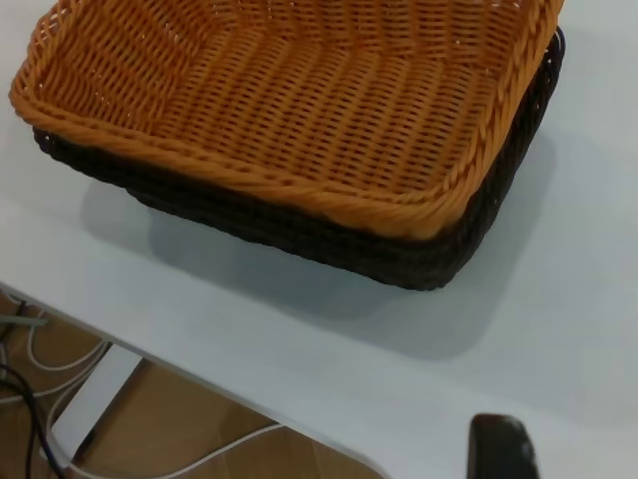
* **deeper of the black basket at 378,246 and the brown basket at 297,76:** The brown basket.
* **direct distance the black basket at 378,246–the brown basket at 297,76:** 183 millimeters.
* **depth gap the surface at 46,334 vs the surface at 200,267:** 968 millimeters.
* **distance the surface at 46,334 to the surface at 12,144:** 951 millimeters.
